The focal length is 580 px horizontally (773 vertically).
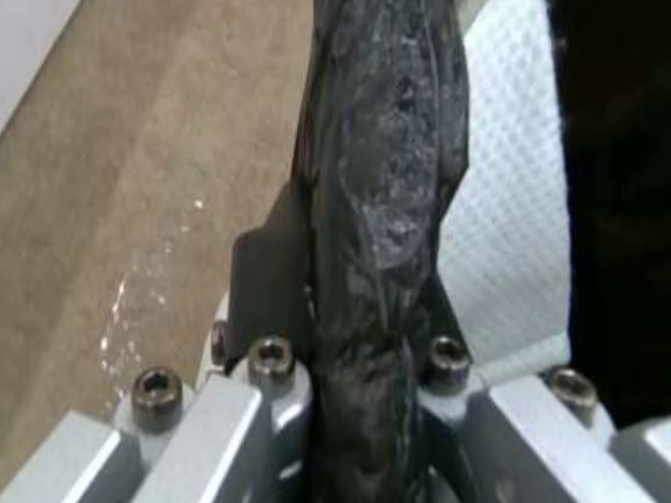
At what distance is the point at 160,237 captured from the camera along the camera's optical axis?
63.4 cm

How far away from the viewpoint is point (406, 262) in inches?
3.79

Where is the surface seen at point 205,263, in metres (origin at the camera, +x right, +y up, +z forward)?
(-0.148, -0.010, 0.638)

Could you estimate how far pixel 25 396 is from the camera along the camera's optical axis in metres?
0.52

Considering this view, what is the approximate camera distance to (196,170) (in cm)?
68.7

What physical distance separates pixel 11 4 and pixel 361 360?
0.63m

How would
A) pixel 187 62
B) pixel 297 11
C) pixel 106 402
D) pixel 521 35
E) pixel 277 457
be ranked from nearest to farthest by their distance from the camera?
pixel 277 457
pixel 521 35
pixel 106 402
pixel 187 62
pixel 297 11

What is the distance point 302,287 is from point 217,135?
0.64m

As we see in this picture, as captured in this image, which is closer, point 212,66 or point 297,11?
point 212,66

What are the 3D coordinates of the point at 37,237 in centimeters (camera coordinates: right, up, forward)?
(-32.4, 1.1, 59.1)

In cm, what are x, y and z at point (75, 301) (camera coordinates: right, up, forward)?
(-27.1, -3.9, 57.5)

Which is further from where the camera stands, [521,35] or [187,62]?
[187,62]

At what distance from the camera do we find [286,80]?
79.1 cm

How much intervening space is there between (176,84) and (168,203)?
0.15m

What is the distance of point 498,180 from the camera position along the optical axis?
163mm

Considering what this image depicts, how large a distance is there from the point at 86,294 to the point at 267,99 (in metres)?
0.31

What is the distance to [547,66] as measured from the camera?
0.507 feet

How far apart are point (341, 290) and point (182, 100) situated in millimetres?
679

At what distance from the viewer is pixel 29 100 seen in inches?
25.93

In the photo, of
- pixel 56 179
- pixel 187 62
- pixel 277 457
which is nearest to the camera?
pixel 277 457

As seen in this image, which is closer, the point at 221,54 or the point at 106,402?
the point at 106,402

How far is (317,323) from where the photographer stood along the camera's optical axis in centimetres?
10.1

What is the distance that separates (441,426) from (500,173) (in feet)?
0.26
